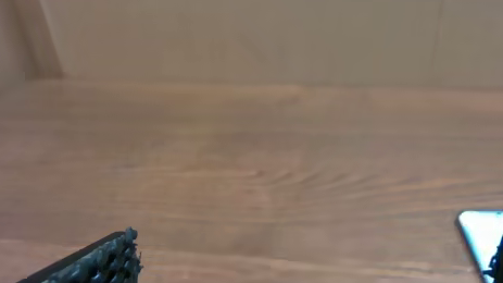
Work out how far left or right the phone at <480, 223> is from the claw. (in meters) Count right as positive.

0.161

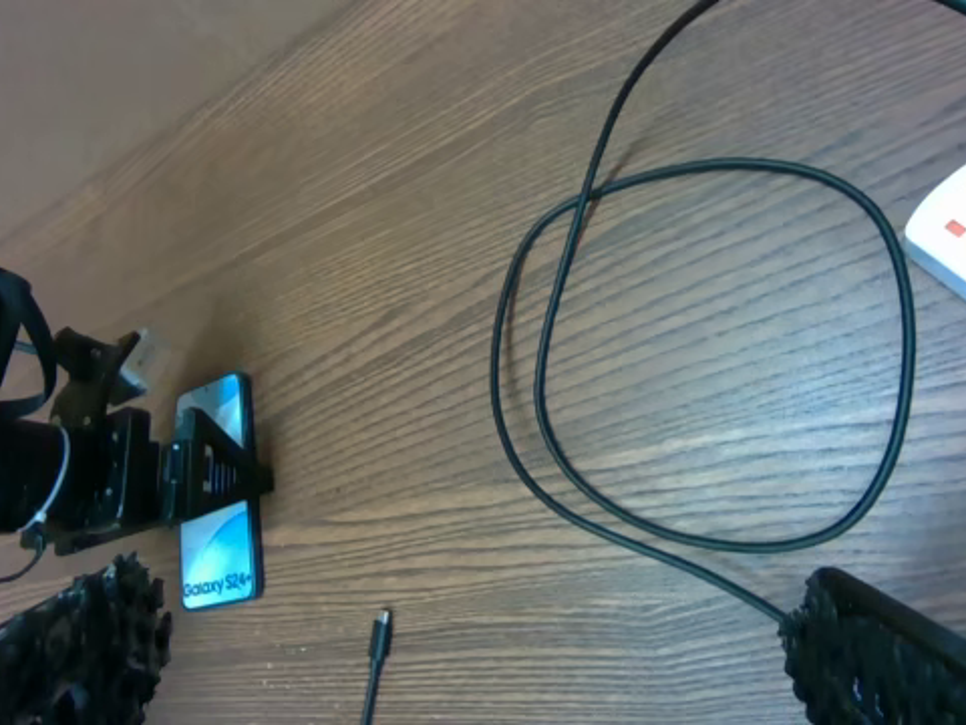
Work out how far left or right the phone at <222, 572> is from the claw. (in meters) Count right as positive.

-0.180

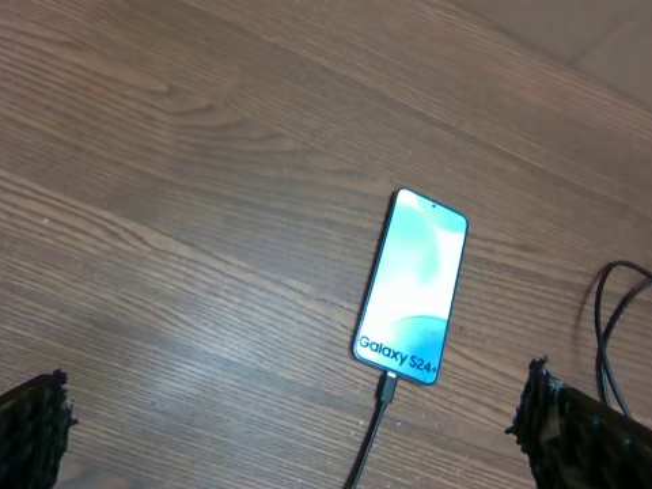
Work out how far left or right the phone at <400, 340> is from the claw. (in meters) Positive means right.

0.094

